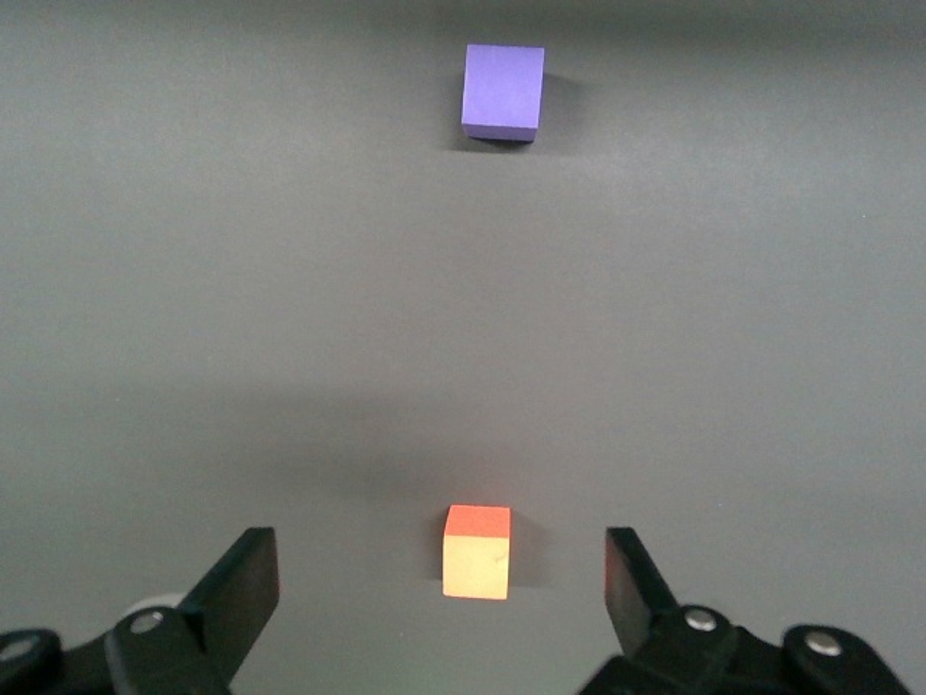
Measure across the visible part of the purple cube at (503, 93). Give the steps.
Actual size ≈ 6.2 cm
Edges: (463, 91), (541, 95)
Size in pixels = sqrt((541 - 463)^2 + (95 - 91)^2) = 78 px
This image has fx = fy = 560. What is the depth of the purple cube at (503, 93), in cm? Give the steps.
Distance from the camera = focal length * actual size / size in pixels = 560 * 6.2 / 78 = 44.5 cm
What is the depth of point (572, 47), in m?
0.481
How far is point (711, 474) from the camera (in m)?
0.539
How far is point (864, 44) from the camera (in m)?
0.465
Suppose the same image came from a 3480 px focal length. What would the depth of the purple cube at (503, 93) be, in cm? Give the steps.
Distance from the camera = focal length * actual size / size in pixels = 3480 * 6.2 / 78 = 276.6 cm
